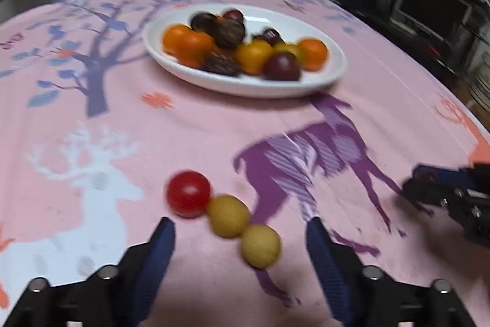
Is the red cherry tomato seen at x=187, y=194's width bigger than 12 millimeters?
Yes
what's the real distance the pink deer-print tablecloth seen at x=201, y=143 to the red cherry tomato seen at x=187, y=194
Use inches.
About 2.6 inches.
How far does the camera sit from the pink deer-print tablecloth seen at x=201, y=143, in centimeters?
Approximately 20.8 centimeters.
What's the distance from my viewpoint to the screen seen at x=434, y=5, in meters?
Maybe 0.915 meters.
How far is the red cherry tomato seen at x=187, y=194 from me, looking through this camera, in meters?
The red cherry tomato seen at x=187, y=194 sits about 0.153 meters away.
